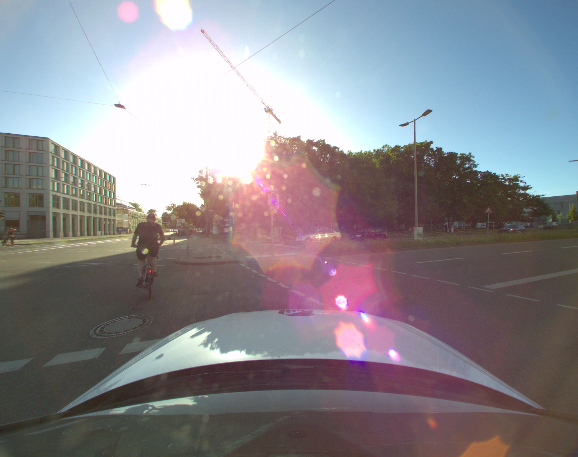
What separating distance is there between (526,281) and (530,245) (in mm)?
12261

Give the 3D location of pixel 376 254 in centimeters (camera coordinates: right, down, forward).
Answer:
(422, 136, 1098)

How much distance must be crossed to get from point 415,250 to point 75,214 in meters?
82.3

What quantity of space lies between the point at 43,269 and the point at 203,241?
20246 millimetres

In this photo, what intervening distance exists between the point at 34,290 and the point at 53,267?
4.04 meters

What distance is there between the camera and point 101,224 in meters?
74.6

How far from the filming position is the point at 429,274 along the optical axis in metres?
6.71

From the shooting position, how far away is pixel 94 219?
70583mm

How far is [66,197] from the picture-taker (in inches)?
2212

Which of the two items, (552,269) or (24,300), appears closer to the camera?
(24,300)

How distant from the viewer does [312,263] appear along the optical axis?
28.2 ft

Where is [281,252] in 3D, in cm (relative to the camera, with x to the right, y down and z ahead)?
(-61, 139, 1184)

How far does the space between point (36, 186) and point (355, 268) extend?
74169 mm

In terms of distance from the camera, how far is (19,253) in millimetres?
14109

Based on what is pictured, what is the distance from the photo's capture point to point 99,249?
1690 centimetres

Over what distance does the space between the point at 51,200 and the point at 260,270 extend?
70546mm

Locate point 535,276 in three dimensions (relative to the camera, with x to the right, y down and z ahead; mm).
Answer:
(7070, 1426, 6316)

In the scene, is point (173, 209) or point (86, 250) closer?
point (86, 250)

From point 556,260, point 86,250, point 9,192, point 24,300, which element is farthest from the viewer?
point 9,192

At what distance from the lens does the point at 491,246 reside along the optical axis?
13820 mm

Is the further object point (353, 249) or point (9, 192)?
point (9, 192)

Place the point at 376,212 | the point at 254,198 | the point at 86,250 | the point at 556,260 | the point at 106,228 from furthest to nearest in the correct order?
1. the point at 106,228
2. the point at 376,212
3. the point at 254,198
4. the point at 86,250
5. the point at 556,260

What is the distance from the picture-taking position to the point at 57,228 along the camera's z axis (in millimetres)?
52982
